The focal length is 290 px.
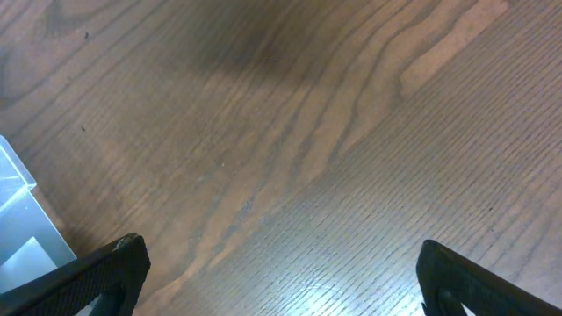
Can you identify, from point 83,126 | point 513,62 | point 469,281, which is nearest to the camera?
point 469,281

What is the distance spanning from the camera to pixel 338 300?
237 mm

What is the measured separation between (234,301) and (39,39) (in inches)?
12.11

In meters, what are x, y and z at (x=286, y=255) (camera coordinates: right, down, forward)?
(0.007, 0.084, 0.242)

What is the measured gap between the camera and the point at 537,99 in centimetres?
21.3

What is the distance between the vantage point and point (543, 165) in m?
0.21

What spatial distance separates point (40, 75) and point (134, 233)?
177 millimetres

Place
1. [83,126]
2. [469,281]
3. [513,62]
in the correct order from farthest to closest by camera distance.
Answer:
[83,126] → [513,62] → [469,281]

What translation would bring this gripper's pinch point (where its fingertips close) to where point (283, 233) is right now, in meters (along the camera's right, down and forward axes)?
(0.004, 0.031, 0.148)

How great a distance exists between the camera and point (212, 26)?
0.810 ft

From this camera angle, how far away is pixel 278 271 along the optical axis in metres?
0.24

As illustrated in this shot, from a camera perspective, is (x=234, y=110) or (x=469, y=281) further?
(x=234, y=110)

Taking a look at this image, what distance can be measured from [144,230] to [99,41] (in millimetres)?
180

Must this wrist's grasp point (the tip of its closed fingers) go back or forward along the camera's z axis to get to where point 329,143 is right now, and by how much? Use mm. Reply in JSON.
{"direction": "forward", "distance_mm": 141}

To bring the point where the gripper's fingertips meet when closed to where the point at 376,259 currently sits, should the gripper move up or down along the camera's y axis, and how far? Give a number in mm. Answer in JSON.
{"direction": "down", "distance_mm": 49}

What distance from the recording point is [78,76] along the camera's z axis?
0.27 m

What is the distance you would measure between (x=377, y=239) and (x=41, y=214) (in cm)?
31.3

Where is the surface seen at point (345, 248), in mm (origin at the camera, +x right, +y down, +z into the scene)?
(56, 76, 236)

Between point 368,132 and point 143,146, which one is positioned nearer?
point 368,132

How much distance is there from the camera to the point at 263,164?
0.799 ft

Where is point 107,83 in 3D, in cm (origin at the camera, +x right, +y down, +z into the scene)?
(-15.8, -6.8, 26.2)

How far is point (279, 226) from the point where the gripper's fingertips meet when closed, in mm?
150

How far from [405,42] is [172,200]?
0.779ft

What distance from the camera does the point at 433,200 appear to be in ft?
0.74

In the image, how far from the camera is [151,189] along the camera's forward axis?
0.26 meters

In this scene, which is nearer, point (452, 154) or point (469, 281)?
point (469, 281)

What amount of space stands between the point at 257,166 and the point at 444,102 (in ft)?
0.52
